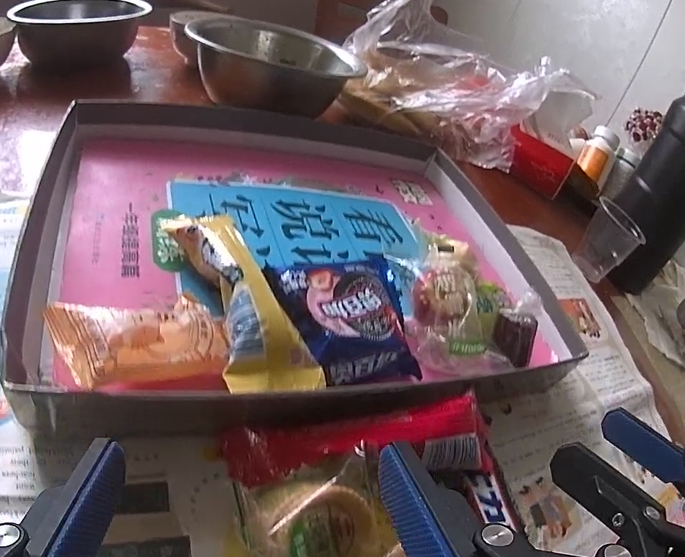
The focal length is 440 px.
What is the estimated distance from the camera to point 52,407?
4.53 inches

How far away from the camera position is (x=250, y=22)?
418 mm

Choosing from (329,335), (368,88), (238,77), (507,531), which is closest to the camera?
(507,531)

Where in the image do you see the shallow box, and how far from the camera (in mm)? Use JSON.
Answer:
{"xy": [36, 241], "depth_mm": 167}

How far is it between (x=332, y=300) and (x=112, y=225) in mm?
124

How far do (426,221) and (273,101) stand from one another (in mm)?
162

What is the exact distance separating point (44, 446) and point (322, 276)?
14.1 centimetres

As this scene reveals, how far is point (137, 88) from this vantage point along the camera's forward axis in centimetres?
37.4

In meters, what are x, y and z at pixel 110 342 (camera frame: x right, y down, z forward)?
(-0.073, 0.020, 0.126)

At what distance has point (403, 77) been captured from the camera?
1.395ft

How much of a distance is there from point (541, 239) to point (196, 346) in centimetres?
38.3

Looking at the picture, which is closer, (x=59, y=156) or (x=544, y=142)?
(x=59, y=156)

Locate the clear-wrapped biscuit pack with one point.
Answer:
[323,528]

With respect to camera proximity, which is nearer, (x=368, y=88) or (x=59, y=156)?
(x=59, y=156)

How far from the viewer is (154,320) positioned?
143mm

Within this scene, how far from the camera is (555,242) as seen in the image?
0.431 meters

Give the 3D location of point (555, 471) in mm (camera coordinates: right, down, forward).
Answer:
(89, 72, 152)

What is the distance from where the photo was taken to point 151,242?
215 mm

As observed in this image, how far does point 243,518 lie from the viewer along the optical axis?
130mm
